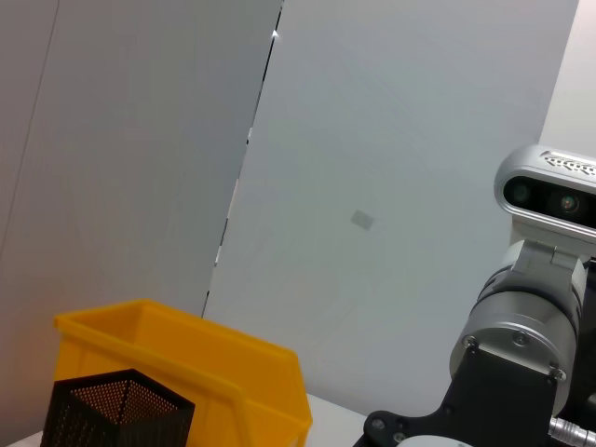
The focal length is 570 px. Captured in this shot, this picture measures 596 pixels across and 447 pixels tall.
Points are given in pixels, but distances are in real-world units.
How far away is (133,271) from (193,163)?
15.7 cm

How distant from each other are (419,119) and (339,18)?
0.611 feet

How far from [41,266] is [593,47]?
34.96 inches

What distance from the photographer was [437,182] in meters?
0.792

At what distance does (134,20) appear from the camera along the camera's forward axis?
55.8cm

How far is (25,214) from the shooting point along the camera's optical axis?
1.630ft

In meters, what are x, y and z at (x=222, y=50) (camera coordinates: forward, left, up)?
(0.717, 0.087, 0.221)

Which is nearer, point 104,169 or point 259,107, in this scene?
point 104,169

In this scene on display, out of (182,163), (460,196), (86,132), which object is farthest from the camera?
(460,196)

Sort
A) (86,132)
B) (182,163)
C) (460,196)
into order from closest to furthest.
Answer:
(86,132), (182,163), (460,196)

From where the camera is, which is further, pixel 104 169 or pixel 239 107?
pixel 239 107

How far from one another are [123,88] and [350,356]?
0.490 meters

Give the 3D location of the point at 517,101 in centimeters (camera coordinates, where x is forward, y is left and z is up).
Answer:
(76.6, -30.2, 16.6)

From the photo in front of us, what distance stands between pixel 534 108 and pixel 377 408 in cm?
46.9

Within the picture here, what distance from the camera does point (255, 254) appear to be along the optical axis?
0.853 m

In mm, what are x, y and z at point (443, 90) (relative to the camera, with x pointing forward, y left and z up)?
(785, -209, 186)

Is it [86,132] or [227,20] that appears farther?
[227,20]

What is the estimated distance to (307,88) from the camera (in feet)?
2.717

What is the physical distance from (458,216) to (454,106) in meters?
0.151

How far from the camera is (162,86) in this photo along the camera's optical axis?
62.5 centimetres

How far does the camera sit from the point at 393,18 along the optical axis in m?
0.798

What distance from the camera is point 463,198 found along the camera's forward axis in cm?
78.6

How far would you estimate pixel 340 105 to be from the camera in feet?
2.684
